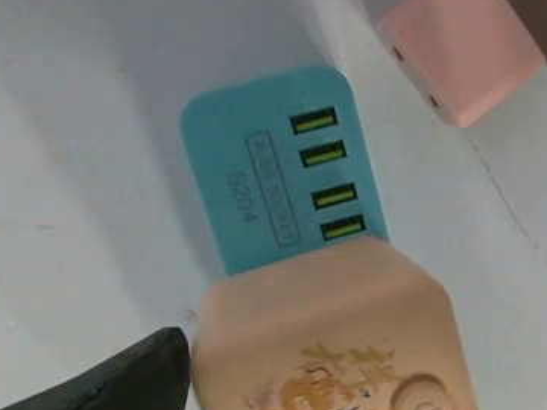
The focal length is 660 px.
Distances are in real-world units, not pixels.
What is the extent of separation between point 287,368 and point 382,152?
10.3 centimetres

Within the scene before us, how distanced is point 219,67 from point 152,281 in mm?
72

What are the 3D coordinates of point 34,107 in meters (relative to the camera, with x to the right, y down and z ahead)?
(-0.071, -0.029, 0.215)

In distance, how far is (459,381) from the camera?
13.2 centimetres

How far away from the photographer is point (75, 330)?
0.226 m

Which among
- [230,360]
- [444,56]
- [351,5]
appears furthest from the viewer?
[351,5]

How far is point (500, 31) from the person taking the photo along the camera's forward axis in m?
0.183

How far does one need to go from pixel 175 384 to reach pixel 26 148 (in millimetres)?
109

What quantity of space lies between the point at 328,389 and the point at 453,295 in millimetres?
104

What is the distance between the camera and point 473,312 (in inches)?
8.75

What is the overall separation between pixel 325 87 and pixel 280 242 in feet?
0.148

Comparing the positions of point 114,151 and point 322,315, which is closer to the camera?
point 322,315

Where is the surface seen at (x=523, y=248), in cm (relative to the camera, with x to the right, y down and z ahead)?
(8.8, 1.5, 21.8)

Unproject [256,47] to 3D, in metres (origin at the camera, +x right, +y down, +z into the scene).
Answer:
(-0.004, -0.048, 0.211)

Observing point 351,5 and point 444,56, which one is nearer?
point 444,56

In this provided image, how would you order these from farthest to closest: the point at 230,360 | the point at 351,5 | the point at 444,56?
the point at 351,5
the point at 444,56
the point at 230,360

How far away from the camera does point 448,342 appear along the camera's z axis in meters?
0.131

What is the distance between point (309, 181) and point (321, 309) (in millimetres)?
58

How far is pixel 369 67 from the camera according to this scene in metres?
0.211

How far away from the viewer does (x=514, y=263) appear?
21.9cm

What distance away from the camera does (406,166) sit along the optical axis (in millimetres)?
215

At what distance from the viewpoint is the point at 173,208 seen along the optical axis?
219 millimetres

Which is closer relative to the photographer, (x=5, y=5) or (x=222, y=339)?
(x=222, y=339)
